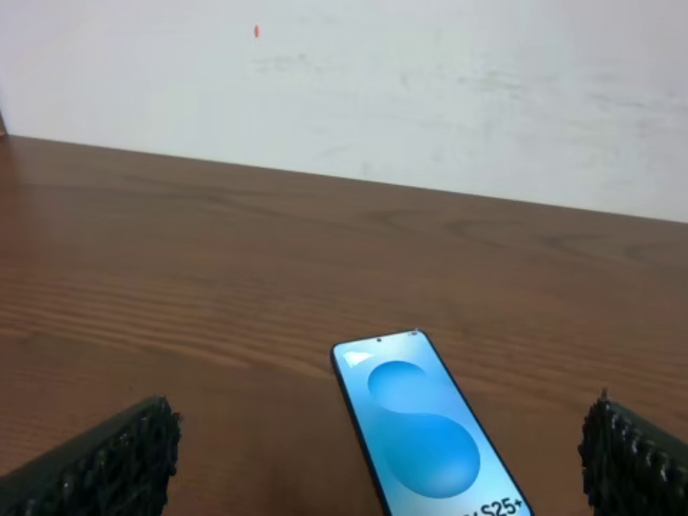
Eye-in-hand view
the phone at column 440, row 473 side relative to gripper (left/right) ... right
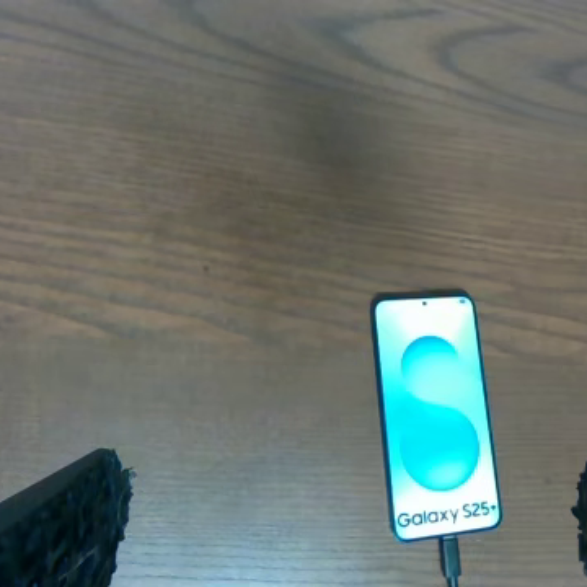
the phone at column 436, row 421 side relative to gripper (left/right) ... right
